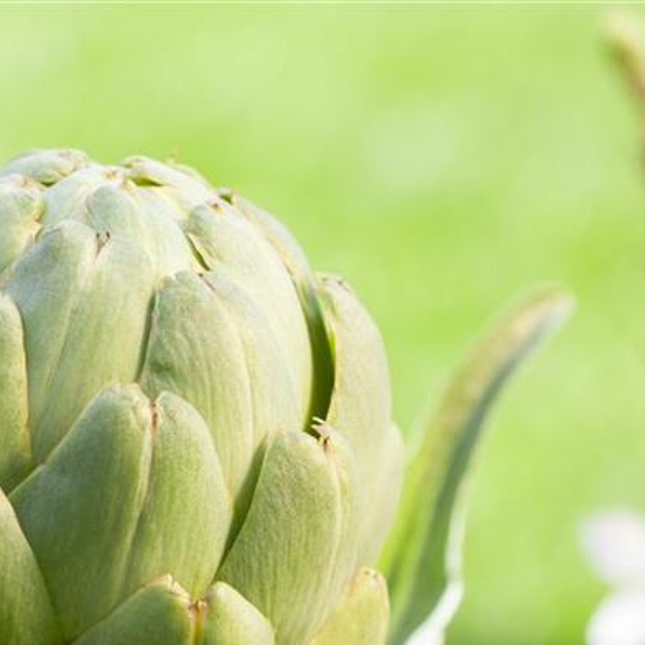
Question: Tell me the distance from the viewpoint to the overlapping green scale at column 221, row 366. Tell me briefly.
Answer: Around 424mm.

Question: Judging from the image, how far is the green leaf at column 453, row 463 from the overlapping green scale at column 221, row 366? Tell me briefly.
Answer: Around 111mm.

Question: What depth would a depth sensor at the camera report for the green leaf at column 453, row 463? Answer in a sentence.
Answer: It's roughly 525mm from the lens.

